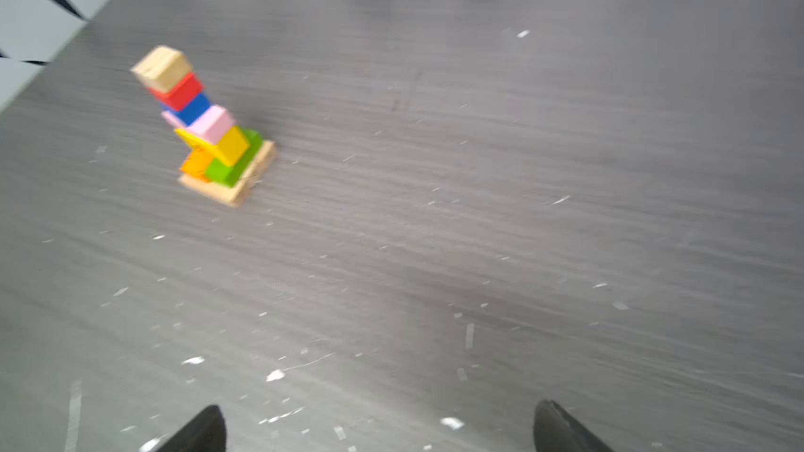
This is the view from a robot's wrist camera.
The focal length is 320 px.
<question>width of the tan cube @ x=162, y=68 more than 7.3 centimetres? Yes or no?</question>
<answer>No</answer>
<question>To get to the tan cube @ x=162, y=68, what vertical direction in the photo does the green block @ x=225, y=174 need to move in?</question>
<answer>Up</answer>
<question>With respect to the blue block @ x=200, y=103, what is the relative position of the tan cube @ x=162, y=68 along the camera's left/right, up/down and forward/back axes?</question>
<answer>Left 1.1 centimetres, up 1.4 centimetres, back 3.0 centimetres</answer>
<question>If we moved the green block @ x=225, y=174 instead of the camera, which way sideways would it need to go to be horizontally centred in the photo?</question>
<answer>Right</answer>
